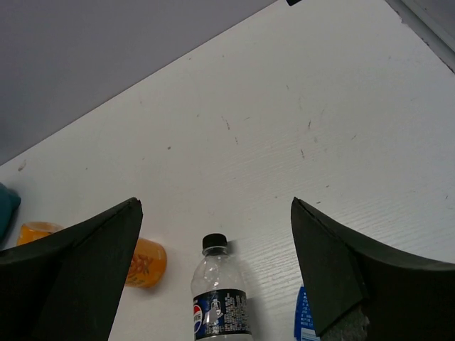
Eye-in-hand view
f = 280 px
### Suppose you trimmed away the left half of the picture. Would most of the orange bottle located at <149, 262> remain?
no

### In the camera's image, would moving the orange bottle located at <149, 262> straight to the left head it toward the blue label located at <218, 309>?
no

